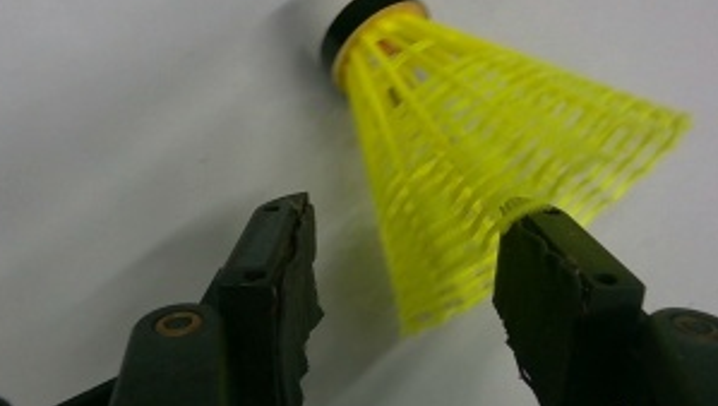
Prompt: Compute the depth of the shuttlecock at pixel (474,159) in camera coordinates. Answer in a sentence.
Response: In camera coordinates, the shuttlecock at pixel (474,159) has a depth of 8.7cm.

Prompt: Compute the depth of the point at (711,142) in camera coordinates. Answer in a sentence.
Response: In camera coordinates, the point at (711,142) has a depth of 14.5cm.

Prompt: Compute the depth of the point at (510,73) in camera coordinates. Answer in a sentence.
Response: In camera coordinates, the point at (510,73) has a depth of 8.9cm.

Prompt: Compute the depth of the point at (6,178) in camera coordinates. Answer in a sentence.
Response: In camera coordinates, the point at (6,178) has a depth of 11.6cm.

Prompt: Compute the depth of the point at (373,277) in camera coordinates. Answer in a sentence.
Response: In camera coordinates, the point at (373,277) has a depth of 12.4cm.

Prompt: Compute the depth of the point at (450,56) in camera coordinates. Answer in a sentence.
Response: In camera coordinates, the point at (450,56) has a depth of 9.2cm.

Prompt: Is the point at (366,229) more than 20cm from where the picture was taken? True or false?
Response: false

